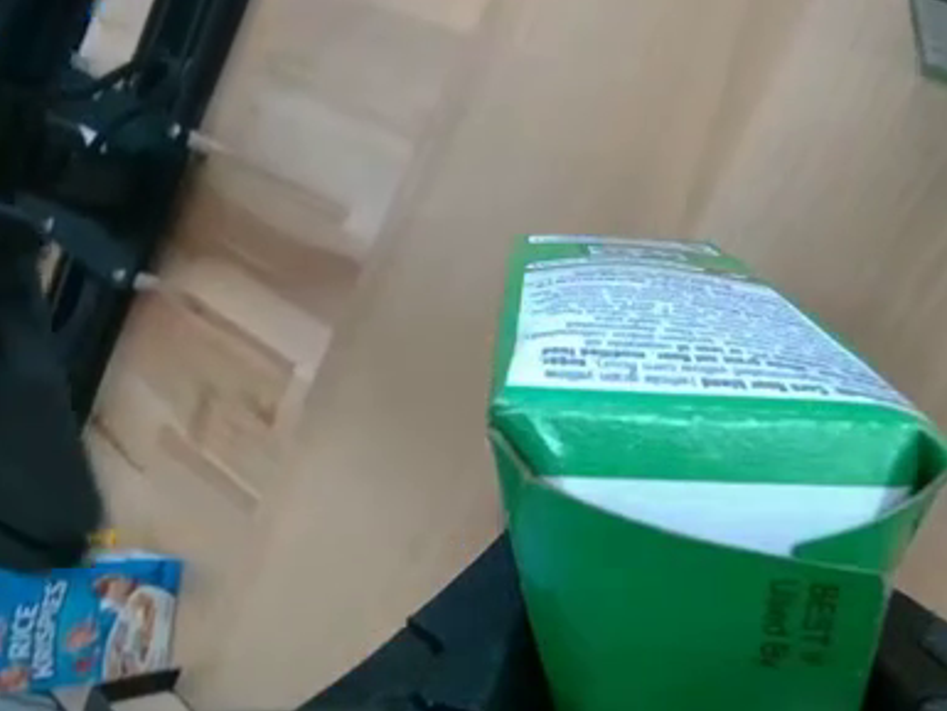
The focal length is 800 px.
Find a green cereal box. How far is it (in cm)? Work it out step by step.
Position in the image: (724, 468)
Edge pixels: (515, 549), (903, 549)
Span in pixels = 903 − 515 = 388 px
Real span ≈ 3.0 cm
Depth = focal length × real span ÷ span in pixels = 800 × 3.0 ÷ 388 = 6.2 cm
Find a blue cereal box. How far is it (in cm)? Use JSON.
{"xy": [67, 628], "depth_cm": 46.9}
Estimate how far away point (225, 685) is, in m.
0.292
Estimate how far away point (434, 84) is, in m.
0.464
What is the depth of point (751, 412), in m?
0.062
